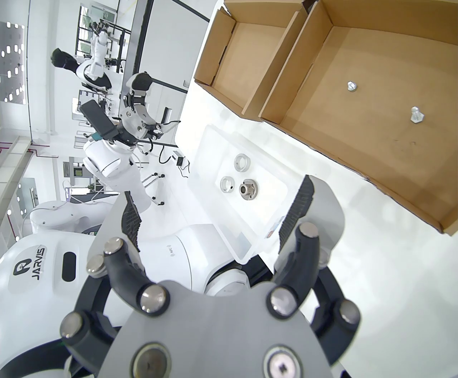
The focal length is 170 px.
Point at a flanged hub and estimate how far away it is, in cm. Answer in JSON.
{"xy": [248, 188], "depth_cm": 43.1}
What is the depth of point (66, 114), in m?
4.819
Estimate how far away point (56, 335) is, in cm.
25.9
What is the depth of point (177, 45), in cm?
81.7
